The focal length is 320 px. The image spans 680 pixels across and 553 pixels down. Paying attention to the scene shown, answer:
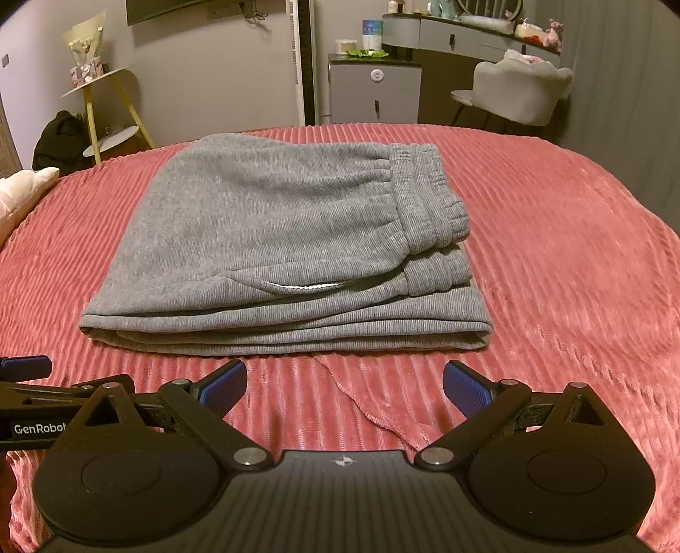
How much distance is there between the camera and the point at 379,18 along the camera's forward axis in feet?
3.857

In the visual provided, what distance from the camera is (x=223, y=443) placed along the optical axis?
61 millimetres

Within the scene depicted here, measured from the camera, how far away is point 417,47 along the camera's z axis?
106.5 centimetres

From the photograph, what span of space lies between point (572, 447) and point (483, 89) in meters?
1.461

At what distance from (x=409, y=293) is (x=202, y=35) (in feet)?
6.262

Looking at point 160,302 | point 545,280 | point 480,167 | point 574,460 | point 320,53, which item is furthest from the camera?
point 320,53

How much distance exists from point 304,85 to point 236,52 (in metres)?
0.525

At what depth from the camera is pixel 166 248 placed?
24.7 centimetres

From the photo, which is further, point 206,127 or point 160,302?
point 206,127

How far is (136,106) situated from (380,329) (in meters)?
2.127

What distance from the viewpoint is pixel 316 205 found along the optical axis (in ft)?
0.869

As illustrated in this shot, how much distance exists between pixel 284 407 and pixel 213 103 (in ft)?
6.345

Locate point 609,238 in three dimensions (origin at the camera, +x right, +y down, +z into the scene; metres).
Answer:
(0.383, -0.079, 0.340)

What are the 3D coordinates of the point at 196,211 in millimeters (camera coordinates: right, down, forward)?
(-142, -76, 272)

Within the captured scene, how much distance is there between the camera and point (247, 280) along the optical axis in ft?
0.656

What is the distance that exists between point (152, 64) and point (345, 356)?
204.5cm

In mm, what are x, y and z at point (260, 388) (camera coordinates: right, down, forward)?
(-57, 64, 203)

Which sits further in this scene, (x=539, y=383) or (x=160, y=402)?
(x=539, y=383)

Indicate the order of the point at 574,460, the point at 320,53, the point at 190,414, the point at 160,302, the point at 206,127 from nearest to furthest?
the point at 574,460, the point at 190,414, the point at 160,302, the point at 320,53, the point at 206,127

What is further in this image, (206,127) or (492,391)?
(206,127)

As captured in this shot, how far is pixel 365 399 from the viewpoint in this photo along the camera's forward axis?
0.642 ft

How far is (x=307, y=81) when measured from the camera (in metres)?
1.290

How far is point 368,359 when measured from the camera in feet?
0.714
